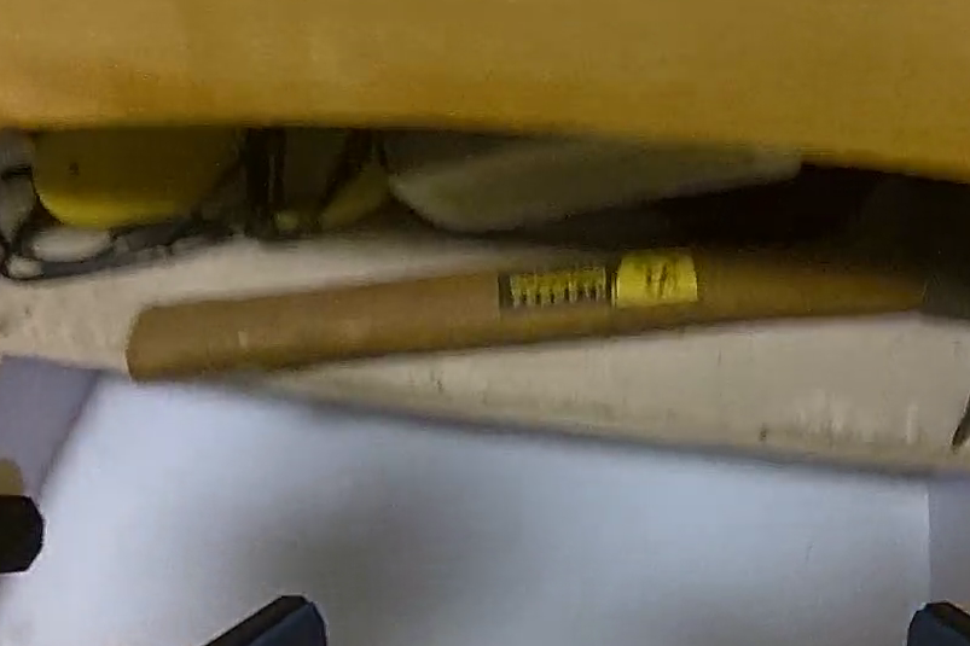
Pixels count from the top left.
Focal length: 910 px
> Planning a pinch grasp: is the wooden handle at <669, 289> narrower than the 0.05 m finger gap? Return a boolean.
true
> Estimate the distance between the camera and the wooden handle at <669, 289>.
0.299 m
